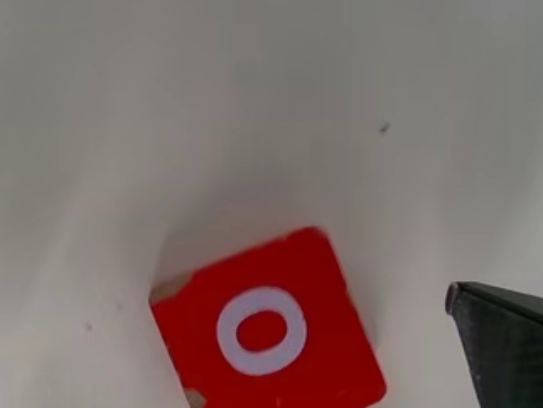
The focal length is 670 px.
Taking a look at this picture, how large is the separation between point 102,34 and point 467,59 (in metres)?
0.069

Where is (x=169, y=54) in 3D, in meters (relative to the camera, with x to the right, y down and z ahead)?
(-0.019, -0.028, 0.124)

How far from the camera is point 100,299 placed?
0.119 m

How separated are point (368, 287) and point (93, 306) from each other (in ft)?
0.167

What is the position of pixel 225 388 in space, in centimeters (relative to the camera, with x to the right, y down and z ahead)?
(-0.8, 3.1, 10.8)

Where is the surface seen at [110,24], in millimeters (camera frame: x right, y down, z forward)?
(-30, -33, 122)

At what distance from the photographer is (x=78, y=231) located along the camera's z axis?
12.0 cm

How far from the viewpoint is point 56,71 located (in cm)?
12.0

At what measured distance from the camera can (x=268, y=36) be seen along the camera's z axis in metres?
0.127

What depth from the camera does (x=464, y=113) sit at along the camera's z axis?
0.132 m

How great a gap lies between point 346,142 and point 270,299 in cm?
3.5

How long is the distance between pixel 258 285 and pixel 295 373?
16 millimetres

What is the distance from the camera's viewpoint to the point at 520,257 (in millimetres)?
132

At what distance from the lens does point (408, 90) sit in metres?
0.131

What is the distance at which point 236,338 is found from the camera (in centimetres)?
10.9

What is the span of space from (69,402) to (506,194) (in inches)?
3.58

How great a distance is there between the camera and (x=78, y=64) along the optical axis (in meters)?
0.121
